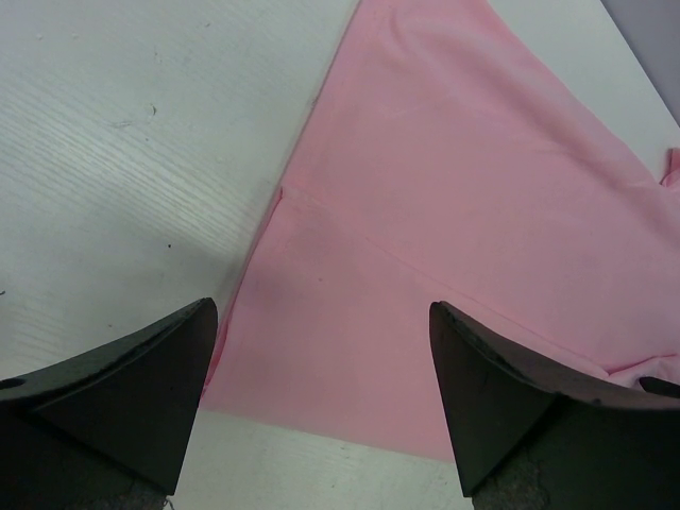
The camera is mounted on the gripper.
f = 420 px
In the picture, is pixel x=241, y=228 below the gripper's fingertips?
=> No.
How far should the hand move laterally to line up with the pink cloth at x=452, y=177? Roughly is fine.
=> Approximately 0.09 metres right.
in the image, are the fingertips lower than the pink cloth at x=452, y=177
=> Yes.
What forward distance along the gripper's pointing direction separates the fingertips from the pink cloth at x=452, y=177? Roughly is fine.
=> 0.16 metres ahead.
